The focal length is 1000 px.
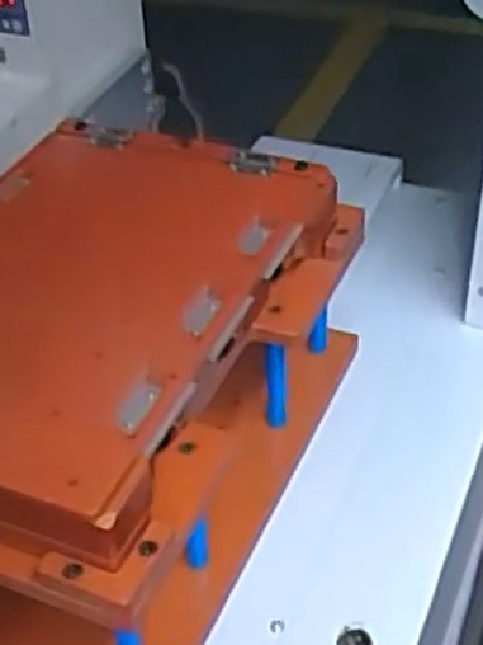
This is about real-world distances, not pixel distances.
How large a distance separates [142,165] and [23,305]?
117 mm

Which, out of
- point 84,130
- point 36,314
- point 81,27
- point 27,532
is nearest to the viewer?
point 27,532

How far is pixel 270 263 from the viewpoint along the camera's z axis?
0.460 meters

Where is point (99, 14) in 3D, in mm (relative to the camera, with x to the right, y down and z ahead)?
(-90, -194, 632)

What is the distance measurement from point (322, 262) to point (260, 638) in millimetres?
192

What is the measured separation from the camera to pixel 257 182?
1.639 ft

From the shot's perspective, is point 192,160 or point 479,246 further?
point 479,246

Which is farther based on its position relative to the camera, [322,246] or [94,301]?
[322,246]

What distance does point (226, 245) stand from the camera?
1.549ft

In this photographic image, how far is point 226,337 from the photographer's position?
42.9 cm

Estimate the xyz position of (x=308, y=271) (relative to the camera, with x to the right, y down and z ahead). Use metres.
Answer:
(0.034, -0.026, 0.514)

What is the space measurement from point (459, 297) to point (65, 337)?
0.346 metres

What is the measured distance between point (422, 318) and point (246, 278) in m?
0.261

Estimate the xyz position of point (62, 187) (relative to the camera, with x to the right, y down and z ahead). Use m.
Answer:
(-0.095, -0.072, 0.527)

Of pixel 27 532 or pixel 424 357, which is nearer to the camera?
pixel 27 532

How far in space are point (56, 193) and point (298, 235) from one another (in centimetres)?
13.4

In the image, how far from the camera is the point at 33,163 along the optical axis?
0.534 m

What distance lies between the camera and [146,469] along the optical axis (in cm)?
37.5

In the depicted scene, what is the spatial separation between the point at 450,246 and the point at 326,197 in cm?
24.0

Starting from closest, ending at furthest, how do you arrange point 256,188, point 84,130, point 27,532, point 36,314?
point 27,532 → point 36,314 → point 256,188 → point 84,130

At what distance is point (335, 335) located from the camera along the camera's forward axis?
1.970 ft

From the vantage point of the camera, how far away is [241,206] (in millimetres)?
490

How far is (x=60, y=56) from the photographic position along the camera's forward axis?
0.625 metres
